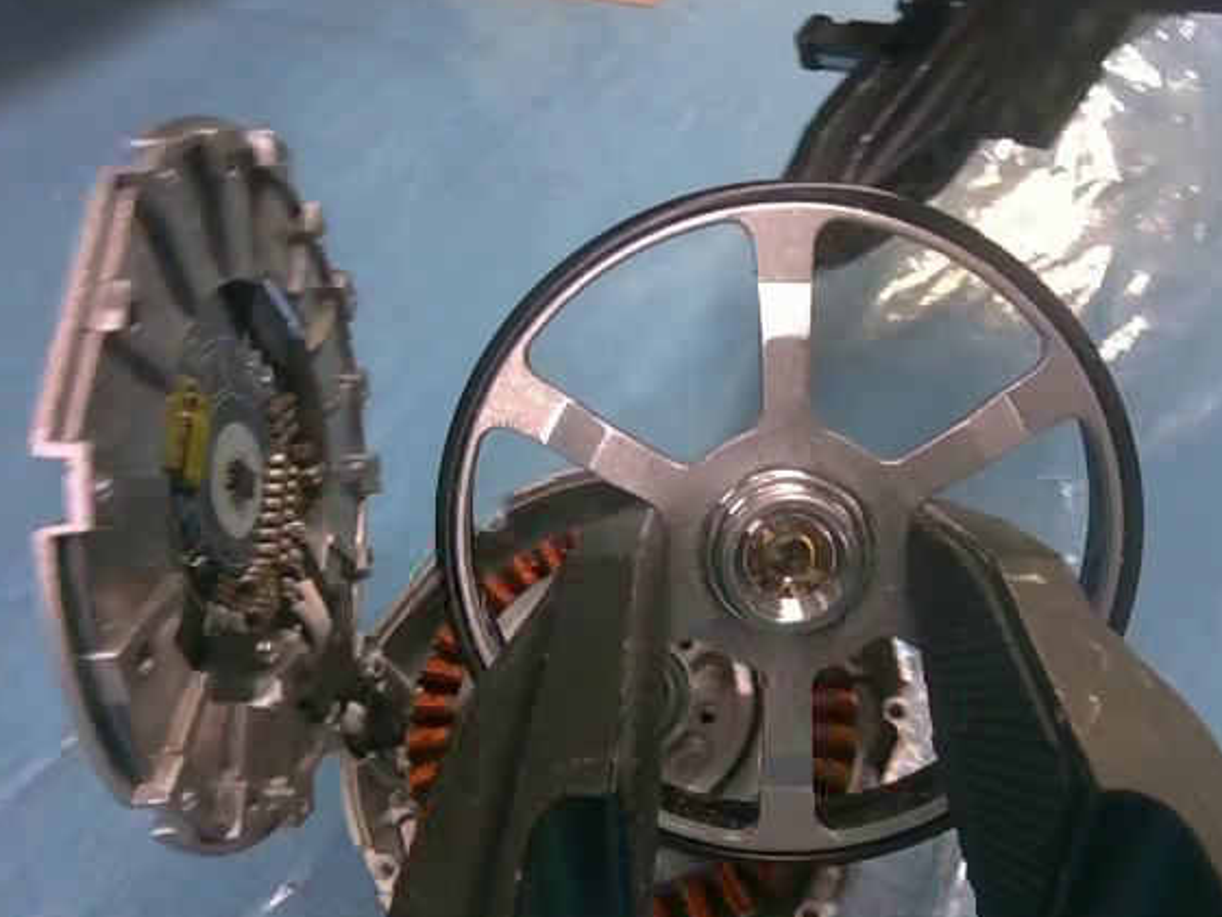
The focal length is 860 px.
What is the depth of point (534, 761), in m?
0.060
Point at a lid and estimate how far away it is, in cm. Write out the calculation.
Position in the image: (205, 558)
Edges: (189, 121), (222, 852)
Size in pixels = √((222 - 189)² + (852 - 121)²) = 732 px
Real size ≈ 8.5 cm
Depth = focal length · real size / size in pixels = 860 · 8.5 / 732 = 10.0 cm
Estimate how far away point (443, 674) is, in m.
0.149
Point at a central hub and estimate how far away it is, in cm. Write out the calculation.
Position in the image: (787, 547)
Edges: (705, 534), (868, 564)
Size in pixels = √((868 - 705)² + (564 - 534)²) = 166 px
Real size ≈ 1.8 cm
Depth = focal length · real size / size in pixels = 860 · 1.8 / 166 = 9.3 cm
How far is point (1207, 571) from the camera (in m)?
0.179
